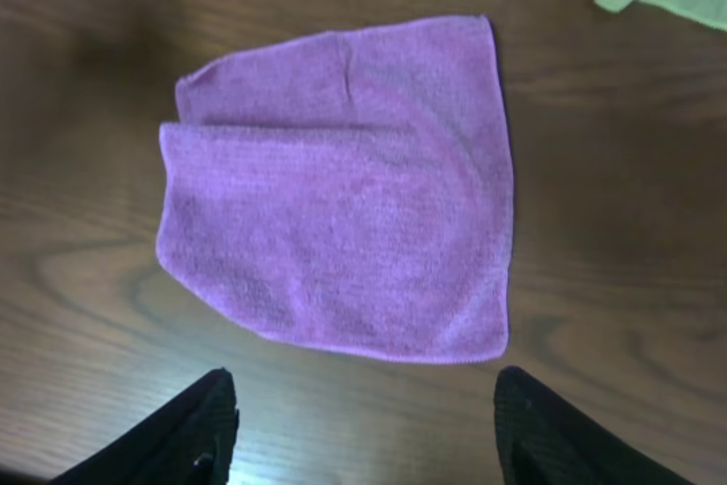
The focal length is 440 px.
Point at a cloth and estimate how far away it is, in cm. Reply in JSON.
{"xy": [334, 236], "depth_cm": 36.4}
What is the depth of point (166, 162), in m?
0.381
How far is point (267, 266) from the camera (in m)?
0.361
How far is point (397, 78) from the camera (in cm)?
38.6
